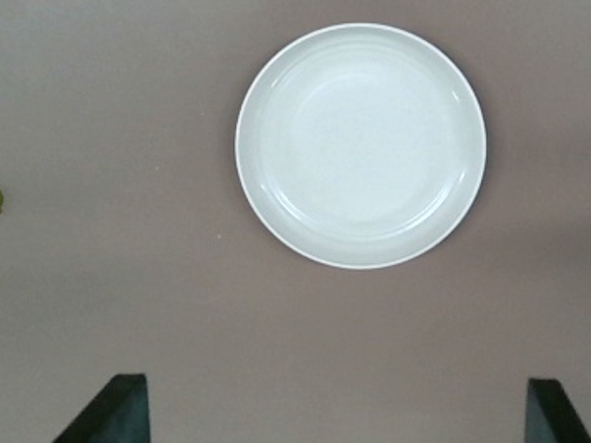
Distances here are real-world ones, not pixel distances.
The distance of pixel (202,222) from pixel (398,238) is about 16.7 centimeters.
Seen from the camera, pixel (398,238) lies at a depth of 53.7 centimeters.
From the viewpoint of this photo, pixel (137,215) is 57.2 centimeters away.
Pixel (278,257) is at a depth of 56.6 centimeters.
